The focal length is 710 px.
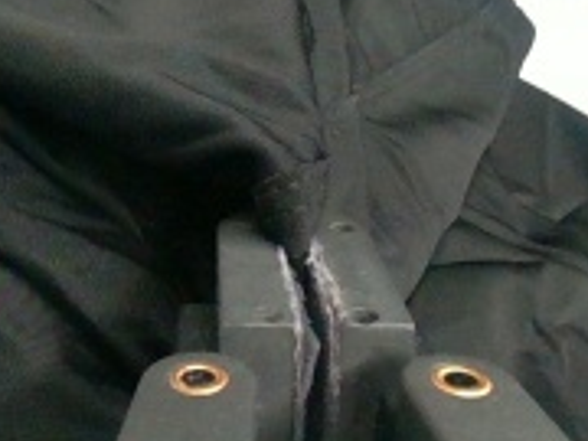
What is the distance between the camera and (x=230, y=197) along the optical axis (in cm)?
11.8

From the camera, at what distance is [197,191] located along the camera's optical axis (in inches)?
4.73

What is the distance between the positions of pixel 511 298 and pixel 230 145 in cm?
9.9

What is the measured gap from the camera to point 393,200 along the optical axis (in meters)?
0.165

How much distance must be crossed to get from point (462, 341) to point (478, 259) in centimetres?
2.5

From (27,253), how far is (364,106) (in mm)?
99

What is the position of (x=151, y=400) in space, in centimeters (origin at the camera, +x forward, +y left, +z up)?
(6.7, 1.4, -1.7)

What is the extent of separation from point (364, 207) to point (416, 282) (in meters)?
0.023

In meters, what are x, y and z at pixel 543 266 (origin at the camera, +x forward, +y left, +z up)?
(0.193, -0.065, -0.012)

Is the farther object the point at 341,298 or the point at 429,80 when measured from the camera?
the point at 429,80

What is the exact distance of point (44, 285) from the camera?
0.093 meters

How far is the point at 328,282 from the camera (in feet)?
0.294

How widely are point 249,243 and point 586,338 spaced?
0.124 m

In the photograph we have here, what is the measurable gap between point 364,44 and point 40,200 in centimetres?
10.6

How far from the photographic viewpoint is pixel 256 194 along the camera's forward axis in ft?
0.368

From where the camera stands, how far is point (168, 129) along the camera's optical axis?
110mm

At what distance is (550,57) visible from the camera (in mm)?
302

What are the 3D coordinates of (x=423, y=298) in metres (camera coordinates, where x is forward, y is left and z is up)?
(0.164, -0.029, -0.018)

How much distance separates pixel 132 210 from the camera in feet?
0.366
